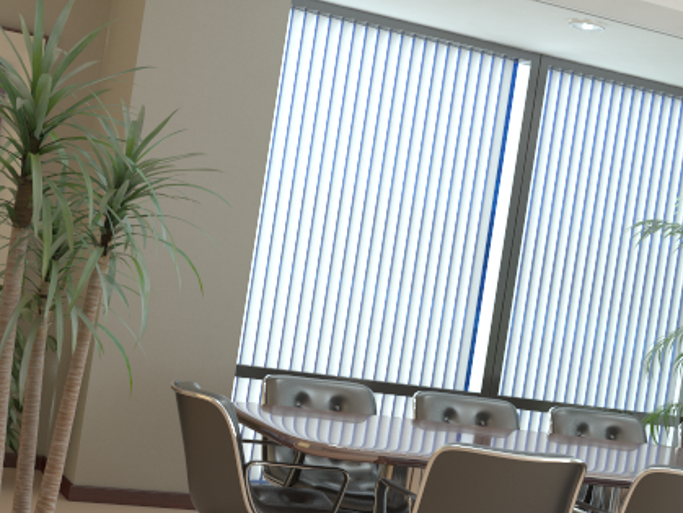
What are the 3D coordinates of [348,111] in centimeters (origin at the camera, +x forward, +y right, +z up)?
(906, 5, 90)

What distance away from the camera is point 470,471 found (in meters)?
5.34

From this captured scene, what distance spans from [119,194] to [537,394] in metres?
6.09

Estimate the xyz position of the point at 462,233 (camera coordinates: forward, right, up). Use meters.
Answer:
(9.38, 0.79, 0.15)

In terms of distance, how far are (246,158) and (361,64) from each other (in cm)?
142

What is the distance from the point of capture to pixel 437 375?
9344 mm

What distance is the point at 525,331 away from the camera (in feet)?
31.3

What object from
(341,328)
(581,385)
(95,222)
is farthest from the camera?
(581,385)

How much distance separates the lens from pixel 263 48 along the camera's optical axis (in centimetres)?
806

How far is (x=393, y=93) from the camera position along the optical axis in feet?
30.2

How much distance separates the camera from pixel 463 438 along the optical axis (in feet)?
21.6

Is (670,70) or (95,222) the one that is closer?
(95,222)

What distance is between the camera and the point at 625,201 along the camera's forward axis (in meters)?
9.82

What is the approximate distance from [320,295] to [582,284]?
1.92 metres

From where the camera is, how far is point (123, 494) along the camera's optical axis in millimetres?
7864

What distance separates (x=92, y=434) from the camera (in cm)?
781

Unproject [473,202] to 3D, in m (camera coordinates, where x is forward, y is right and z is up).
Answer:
(9.38, 0.87, 0.35)

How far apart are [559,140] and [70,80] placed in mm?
3203

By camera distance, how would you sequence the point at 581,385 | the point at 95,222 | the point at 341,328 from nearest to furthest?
the point at 95,222
the point at 341,328
the point at 581,385

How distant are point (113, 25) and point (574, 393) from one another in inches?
153

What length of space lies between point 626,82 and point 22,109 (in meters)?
6.45

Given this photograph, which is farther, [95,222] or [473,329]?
[473,329]
